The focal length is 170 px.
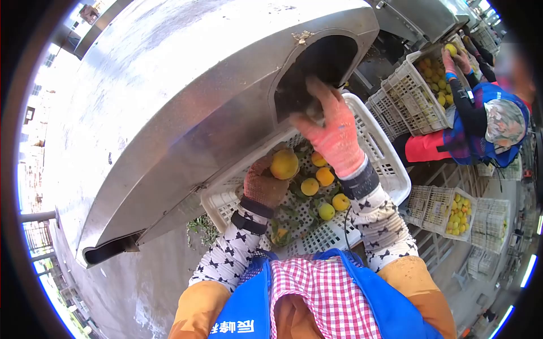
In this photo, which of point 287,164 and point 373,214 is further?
point 287,164

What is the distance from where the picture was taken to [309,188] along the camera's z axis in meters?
0.66

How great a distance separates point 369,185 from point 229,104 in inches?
9.11

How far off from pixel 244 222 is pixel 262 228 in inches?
1.62

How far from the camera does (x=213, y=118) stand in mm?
179

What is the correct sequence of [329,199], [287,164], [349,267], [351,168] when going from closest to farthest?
[349,267]
[351,168]
[287,164]
[329,199]

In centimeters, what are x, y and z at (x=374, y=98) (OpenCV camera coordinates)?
(59.4, -48.4, 95.4)

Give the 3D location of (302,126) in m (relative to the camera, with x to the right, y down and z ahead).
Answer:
(0.027, -0.068, 0.248)

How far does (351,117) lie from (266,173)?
0.641 ft

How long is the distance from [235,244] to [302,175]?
1.412 feet

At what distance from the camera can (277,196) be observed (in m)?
0.34

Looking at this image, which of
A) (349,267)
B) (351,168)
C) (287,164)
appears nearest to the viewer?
(349,267)

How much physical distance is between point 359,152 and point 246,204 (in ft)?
0.74

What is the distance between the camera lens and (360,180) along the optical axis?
0.836 ft

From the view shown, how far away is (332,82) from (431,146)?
65.1cm

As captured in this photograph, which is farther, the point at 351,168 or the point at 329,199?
the point at 329,199

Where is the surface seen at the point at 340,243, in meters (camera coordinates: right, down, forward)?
(0.158, 0.199, 0.440)

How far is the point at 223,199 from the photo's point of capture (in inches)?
21.14

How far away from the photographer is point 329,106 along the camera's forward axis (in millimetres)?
228

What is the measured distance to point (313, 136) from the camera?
248mm

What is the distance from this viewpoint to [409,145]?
0.73 m

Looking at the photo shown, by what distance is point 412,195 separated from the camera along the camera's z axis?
128.3cm
